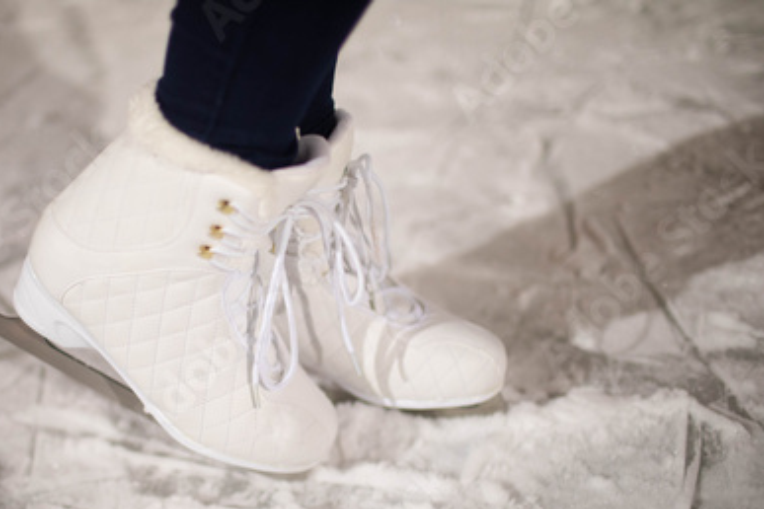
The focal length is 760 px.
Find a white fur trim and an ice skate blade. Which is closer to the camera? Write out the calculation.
White fur trim: at (226, 162), depth ≈ 46.5 cm
Ice skate blade: at (50, 354), depth ≈ 60.3 cm
Depths: 46.5 < 60.3
Closer: white fur trim
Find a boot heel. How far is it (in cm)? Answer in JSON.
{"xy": [46, 312], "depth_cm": 56.1}
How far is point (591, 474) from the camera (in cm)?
58.6
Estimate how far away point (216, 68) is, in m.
0.431
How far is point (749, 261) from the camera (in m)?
0.751
